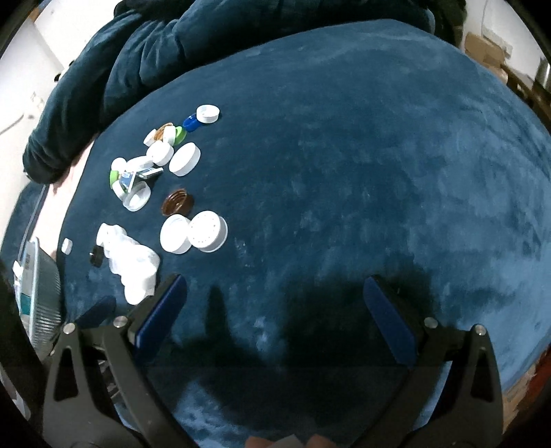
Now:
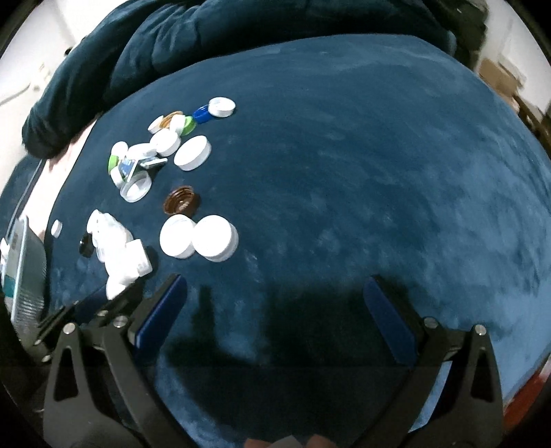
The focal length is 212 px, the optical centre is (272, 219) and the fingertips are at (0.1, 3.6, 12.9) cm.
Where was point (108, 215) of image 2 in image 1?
[118, 227]
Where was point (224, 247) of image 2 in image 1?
[215, 238]
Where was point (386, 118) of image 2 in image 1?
[363, 101]
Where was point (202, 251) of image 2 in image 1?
[197, 244]
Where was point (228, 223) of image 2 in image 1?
[217, 216]
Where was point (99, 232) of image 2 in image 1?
[110, 243]
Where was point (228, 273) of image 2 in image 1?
[221, 261]
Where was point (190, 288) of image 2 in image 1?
[190, 281]
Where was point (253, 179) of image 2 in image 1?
[240, 174]
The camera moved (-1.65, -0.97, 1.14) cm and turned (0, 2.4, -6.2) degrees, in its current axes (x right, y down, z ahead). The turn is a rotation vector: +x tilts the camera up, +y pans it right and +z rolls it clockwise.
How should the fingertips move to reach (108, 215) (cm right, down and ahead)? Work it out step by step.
Match in image 1: (118, 227)
Lens distortion: too large to triangulate
Estimated depth ≈ 17.8 cm
Right of the camera ≈ -17.5 cm
Down from the camera ≈ -0.4 cm
From the fingertips = (right, down, depth) − fingertips = (-17.5, -0.4, 17.8) − (0.1, 3.6, 12.9) = (-17.6, -4.0, 4.9) cm
Would closing now pinch that exact spot? no
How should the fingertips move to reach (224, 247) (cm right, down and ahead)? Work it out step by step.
Match in image 1: (215, 238)
Lens distortion: too large to triangulate
Estimated depth ≈ 13.3 cm
Right of the camera = (x − centre x) × depth ÷ focal length = (224 − 272) × 13.3 ÷ 212 = -3.0 cm
Down from the camera = (y − centre y) × depth ÷ focal length = (247 − 219) × 13.3 ÷ 212 = 1.8 cm
From the fingertips = (right, down, depth) − fingertips = (-3.0, 1.8, 13.3) − (0.1, 3.6, 12.9) = (-3.1, -1.8, 0.4) cm
Would closing now pinch that exact spot? maybe
